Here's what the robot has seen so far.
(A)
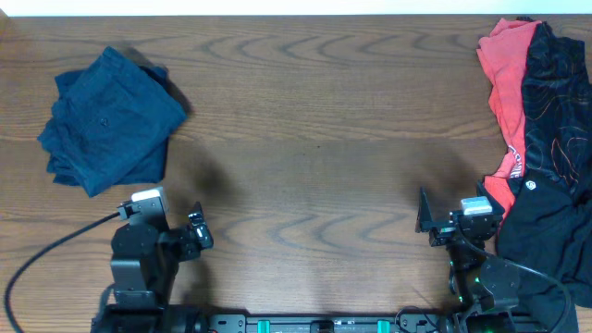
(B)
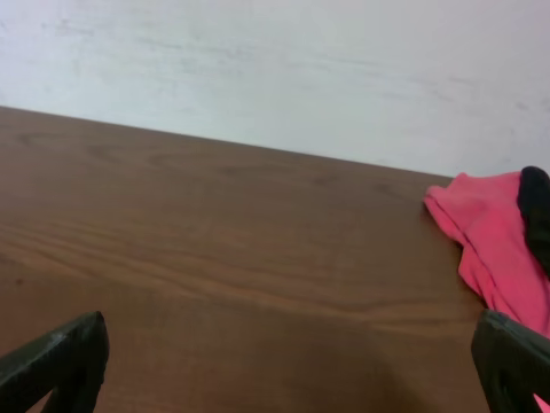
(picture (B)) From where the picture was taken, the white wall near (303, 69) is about 54.6 centimetres away.
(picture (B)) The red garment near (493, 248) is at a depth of 38.0 centimetres.
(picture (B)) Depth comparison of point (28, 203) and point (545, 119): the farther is point (545, 119).
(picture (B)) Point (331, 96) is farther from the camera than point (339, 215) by 10.0 centimetres.
